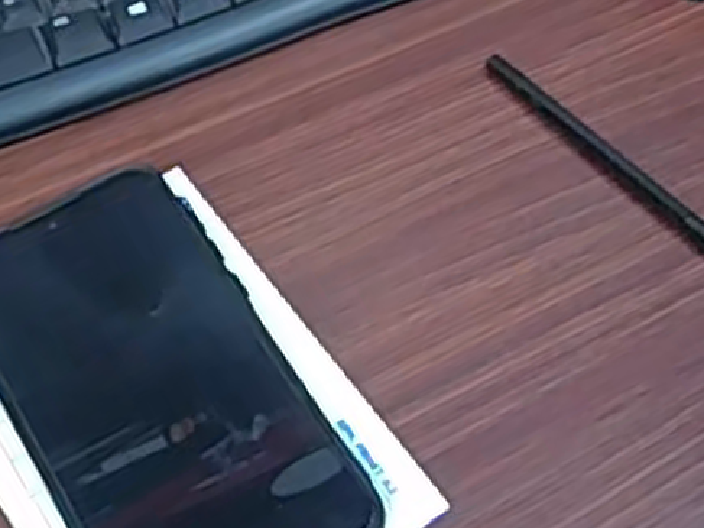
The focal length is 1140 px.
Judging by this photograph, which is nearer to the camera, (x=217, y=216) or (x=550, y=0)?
(x=217, y=216)

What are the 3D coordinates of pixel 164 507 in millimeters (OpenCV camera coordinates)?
(-54, 71, 351)

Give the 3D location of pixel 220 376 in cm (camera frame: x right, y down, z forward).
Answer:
(-4.1, 3.5, 37.2)

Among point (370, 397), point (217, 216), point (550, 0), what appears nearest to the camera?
point (370, 397)

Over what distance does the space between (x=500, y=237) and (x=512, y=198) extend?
1.8 cm

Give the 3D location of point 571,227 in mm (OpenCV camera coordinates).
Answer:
(81, -13, 412)

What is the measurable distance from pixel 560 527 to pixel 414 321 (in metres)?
0.086

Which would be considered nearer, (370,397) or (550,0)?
(370,397)

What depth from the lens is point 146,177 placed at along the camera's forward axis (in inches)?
16.23

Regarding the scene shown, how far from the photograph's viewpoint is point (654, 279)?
39.7 cm

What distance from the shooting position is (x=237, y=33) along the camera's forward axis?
0.455 metres

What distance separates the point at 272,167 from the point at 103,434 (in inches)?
4.69

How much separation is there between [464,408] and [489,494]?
0.099 ft

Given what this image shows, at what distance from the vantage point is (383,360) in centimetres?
38.6

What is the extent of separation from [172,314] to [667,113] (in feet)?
0.657

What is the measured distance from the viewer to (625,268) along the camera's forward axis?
39.9 cm

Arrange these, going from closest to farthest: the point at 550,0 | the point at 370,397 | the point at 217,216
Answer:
the point at 370,397, the point at 217,216, the point at 550,0

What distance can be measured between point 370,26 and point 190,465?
195 mm

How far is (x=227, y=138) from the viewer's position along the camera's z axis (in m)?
0.436

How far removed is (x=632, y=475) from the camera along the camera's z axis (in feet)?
1.176

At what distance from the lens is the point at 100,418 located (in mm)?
367

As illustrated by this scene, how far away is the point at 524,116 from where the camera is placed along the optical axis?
1.434 feet
